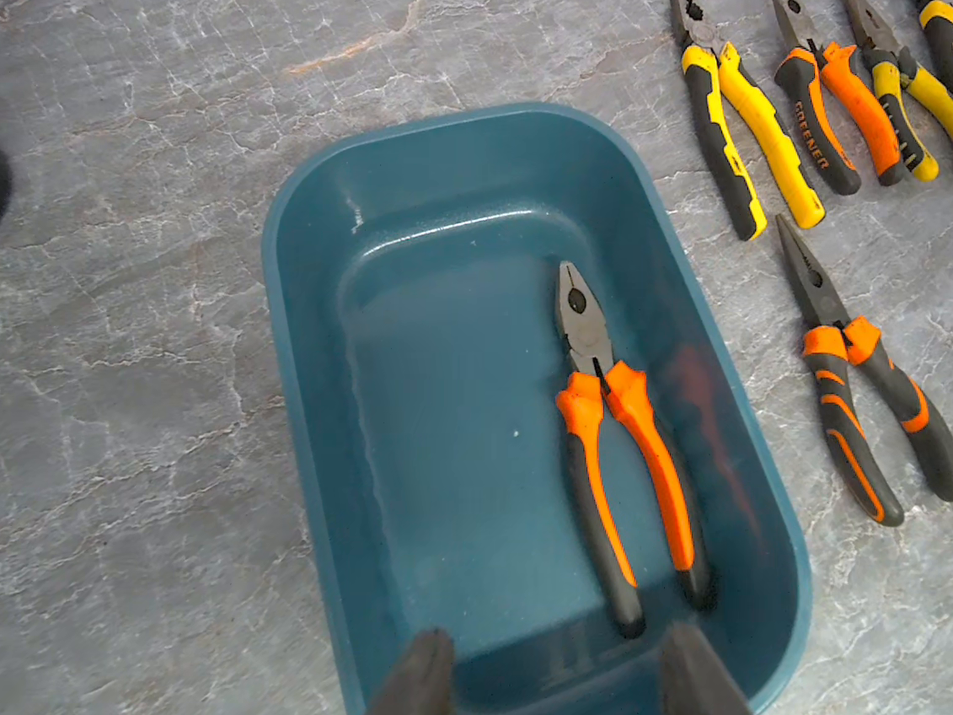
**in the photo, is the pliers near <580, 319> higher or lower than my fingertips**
higher

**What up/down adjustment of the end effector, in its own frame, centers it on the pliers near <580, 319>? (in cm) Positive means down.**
3.5

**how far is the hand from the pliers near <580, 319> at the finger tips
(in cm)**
20.5

